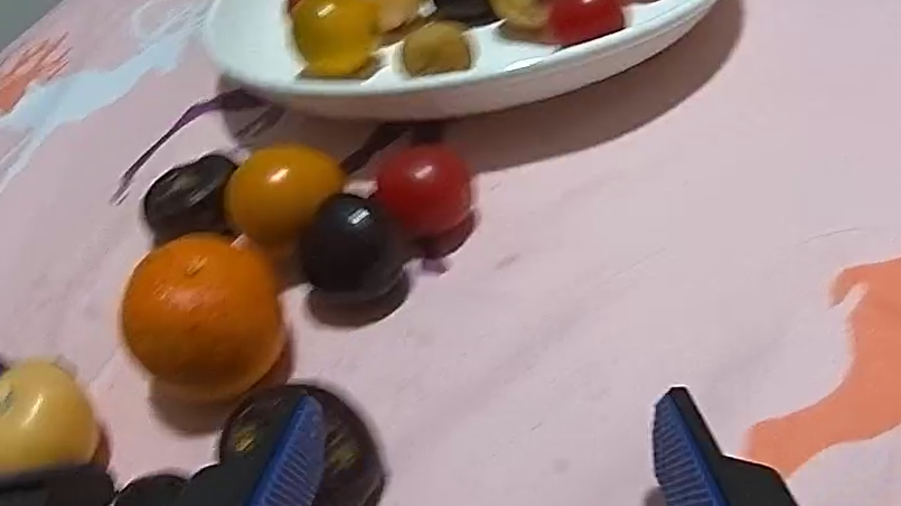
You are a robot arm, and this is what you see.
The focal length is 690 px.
Estimate the red tomato at <420, 185>'s real width, not how big it looks in the image.
The red tomato at <420, 185>: about 29 millimeters.

how far away is the red tomato at <420, 185> from the camera in this shot
Depth: 203 millimeters.

